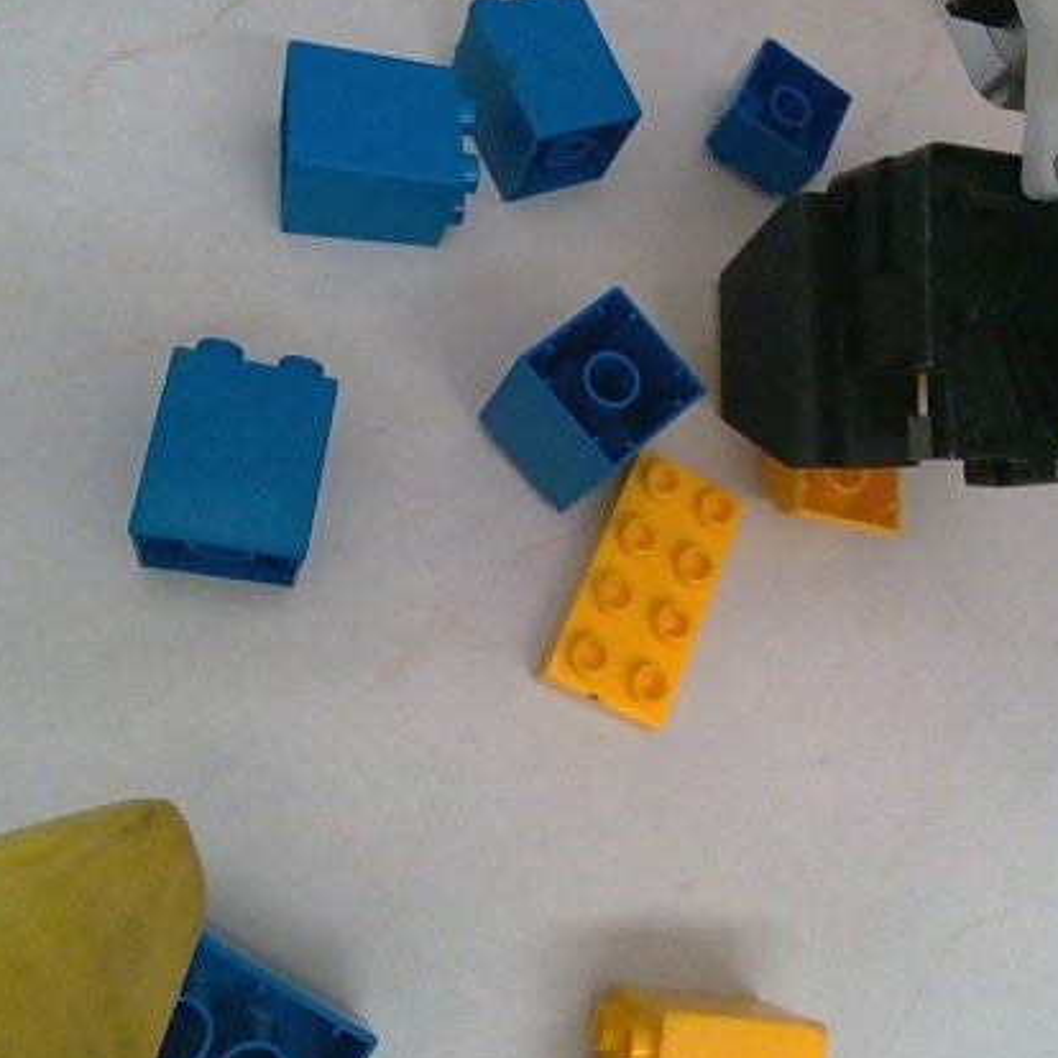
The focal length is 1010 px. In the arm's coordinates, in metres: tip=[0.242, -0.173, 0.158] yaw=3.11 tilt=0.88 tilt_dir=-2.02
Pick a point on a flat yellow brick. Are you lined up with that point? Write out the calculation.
Flat yellow brick: pixel (647, 589)
Going straight down, the gripper lands at: (408, 837)
Error right in the picture ≈ 0.051 m
Error up in the picture ≈ 0.057 m
Picture right, in the arm's axes = (cos(yaw), sin(yaw)) = (cos(3.11), sin(3.11)) = (-1.000, 0.032)
Picture up, in the arm's axes = (-sin(yaw), cos(yaw)) = (-0.032, -1.000)
Move = error right · picture right + error up · picture up = 0.051 · (-1.000, 0.032) + 0.057 · (-0.032, -1.000) = (-0.053, -0.055) m
Goal = tip + move = (0.242, -0.173) + (-0.053, -0.055) = (0.189, -0.228) m
Distance to move = √((-0.053)² + (-0.055)²) = 0.076 m
Lined up (within 0.02 m)? 0.076 ≥ 0.02, so no
